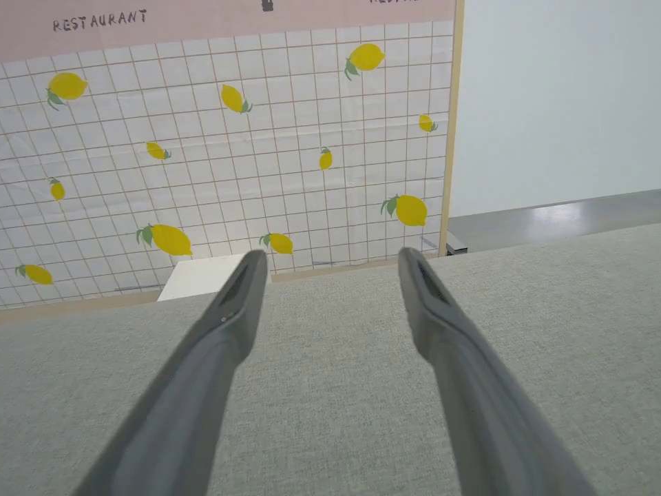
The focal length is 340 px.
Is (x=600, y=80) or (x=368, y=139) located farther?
(x=600, y=80)

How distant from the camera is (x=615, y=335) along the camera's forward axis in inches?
9.36

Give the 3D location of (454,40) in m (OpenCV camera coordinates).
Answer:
(0.262, -0.440, 0.701)

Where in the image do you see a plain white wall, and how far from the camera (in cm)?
(606, 104), 101.3 cm

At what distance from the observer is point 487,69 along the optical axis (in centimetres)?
91.9

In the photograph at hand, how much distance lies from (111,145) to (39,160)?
0.16 meters

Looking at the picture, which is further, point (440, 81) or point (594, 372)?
point (440, 81)

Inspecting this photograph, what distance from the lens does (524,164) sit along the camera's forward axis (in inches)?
42.09

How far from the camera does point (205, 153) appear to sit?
0.73m

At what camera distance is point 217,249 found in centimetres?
85.0

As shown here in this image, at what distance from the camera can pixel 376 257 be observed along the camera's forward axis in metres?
0.92

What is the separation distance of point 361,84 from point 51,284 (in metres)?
0.90

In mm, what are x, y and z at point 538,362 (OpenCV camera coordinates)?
(136, 74, 224)

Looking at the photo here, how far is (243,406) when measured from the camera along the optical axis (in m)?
0.21

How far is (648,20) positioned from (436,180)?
0.81 m

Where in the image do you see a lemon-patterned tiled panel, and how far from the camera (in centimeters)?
(192,172), 74.9 centimeters

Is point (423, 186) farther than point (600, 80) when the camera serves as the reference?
No

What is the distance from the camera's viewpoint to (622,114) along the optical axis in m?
1.04

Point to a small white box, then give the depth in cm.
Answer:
[206,275], 78.8 cm

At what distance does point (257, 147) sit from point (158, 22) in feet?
0.97
